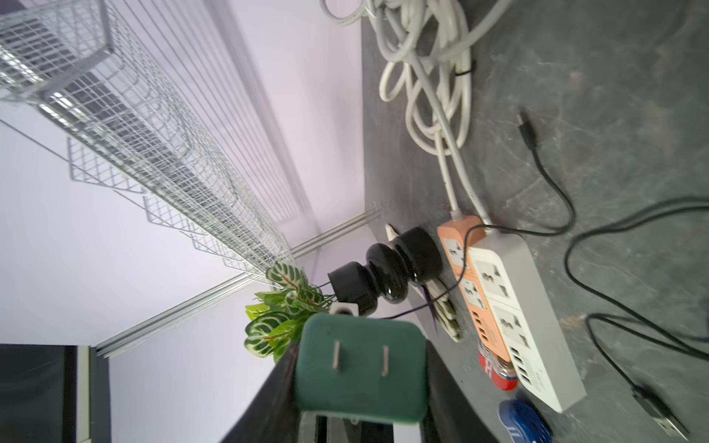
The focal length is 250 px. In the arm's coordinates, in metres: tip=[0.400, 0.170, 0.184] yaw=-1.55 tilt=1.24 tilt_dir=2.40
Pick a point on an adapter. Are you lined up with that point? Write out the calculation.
Adapter: at (360, 364)
Spot straight below the gripper: (673, 170)
Gap right in the image ≈ 0.000 m
Gap up in the image ≈ 0.021 m (measured in the arm's xy plane; from this camera angle, the point appears below the landing spot)
Image right, in the arm's axes = (cos(yaw), sin(yaw)) = (cos(-1.55), sin(-1.55)) = (0.021, -1.000)
Image up, in the arm's axes = (-sin(yaw), cos(yaw)) = (1.000, 0.021)
Move = gap right · image right + gap up · image up = 0.000 · (0.021, -1.000) + 0.021 · (1.000, 0.021) = (0.021, 0.000) m
New position = tip + move = (0.400, 0.170) + (0.021, 0.000) = (0.421, 0.170) m
Length of the move = √(0.021² + 0.000²) = 0.021 m
Lined up (within 0.02 m)? 0.021 ≥ 0.02, so no
